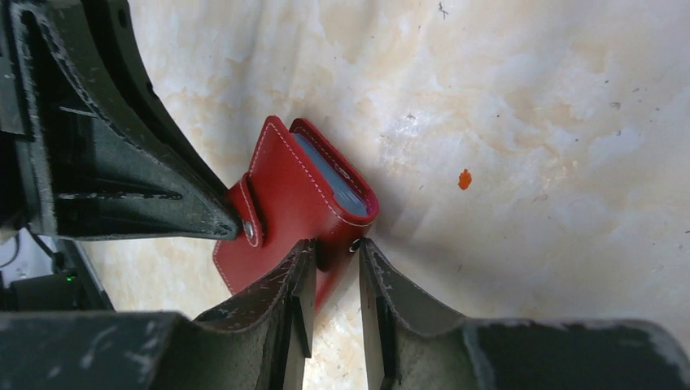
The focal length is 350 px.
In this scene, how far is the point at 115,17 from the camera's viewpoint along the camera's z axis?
0.482ft

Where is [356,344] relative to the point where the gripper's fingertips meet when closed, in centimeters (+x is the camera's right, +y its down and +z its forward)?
(1.0, 5.0, 1.9)

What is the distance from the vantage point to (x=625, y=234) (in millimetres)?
101

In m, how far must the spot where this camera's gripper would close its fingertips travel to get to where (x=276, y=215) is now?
0.036

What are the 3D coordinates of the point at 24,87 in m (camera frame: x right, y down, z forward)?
(-0.111, -0.038, 0.120)

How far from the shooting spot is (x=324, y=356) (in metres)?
0.182

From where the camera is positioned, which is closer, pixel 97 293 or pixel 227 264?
pixel 227 264

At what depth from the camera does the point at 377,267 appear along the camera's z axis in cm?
10.7

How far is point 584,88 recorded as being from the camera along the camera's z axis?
0.105 metres

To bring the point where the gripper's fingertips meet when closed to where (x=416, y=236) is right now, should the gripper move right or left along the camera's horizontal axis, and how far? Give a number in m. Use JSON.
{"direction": "right", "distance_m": 0.033}

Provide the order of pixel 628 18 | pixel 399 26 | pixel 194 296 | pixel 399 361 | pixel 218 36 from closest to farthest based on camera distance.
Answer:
pixel 399 361
pixel 628 18
pixel 399 26
pixel 218 36
pixel 194 296

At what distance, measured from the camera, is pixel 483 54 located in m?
0.123

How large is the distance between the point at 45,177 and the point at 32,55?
4.8 centimetres

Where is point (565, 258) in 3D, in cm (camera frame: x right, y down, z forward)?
(7.0, 1.9, 11.1)

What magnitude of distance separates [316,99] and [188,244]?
6.54 inches

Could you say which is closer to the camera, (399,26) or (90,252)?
(399,26)

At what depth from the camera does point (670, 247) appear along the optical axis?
9.5 centimetres

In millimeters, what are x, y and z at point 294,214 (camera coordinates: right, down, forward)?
(-23, 8, 157)

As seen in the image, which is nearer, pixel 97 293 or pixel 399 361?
pixel 399 361

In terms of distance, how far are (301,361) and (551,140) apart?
0.106 metres

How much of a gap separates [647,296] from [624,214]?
0.078 feet

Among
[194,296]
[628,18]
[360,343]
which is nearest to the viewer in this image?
[628,18]

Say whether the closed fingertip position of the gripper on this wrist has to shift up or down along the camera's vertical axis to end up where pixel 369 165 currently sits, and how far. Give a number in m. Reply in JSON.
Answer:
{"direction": "up", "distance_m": 0.035}

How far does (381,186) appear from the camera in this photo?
6.04 inches

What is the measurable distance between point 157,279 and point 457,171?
28.7cm

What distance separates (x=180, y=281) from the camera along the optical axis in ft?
0.927

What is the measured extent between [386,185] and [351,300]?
0.192 feet
